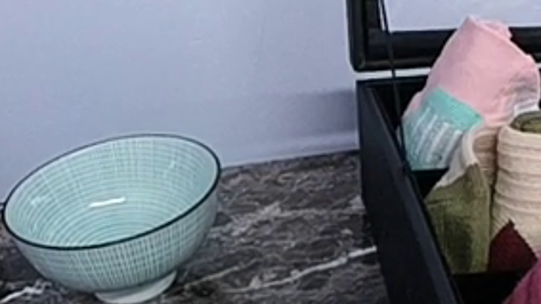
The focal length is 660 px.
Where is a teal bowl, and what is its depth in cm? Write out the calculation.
Position in the image: (109, 220)
Endpoints: (4, 220), (213, 220)
Size in the image = 213 - 4 = 209 px
True size ≈ 10.6 cm
Distance from the camera = focal length × true size / size in the image = 660 × 10.6 / 209 = 33.5 cm
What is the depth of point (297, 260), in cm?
34.9
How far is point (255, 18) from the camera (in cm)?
41.8
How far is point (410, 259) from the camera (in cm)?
23.8
